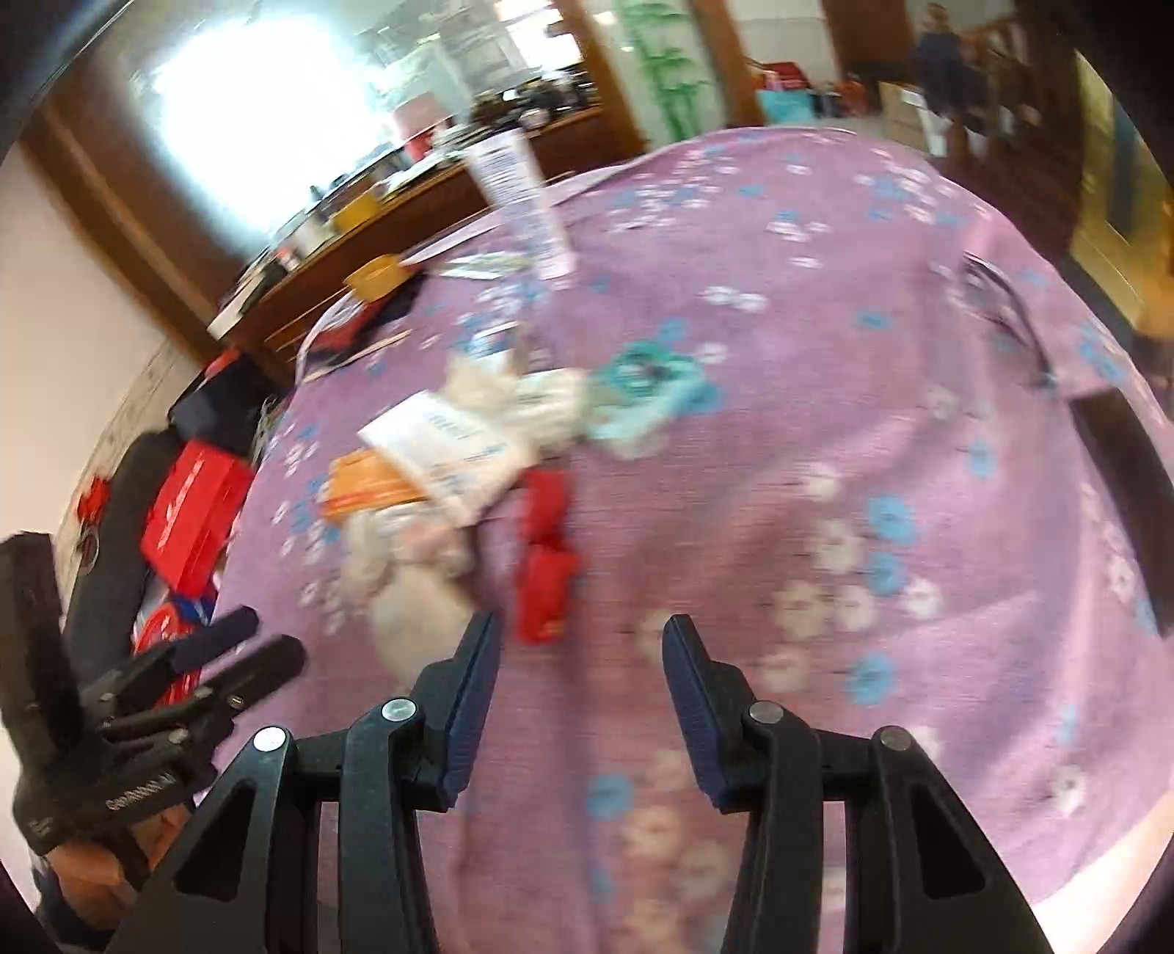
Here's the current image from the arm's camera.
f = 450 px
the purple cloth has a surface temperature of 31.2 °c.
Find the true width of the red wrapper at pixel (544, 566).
29 mm
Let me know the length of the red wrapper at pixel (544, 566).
87 mm
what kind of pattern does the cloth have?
it has a floral pattern with white and blue flowers.
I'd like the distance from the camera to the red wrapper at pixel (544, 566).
205 mm
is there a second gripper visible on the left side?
yes, there's another black gripper over on the left.
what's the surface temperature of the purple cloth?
the purple cloth is at 31.2 °c.
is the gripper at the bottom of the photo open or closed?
it's open
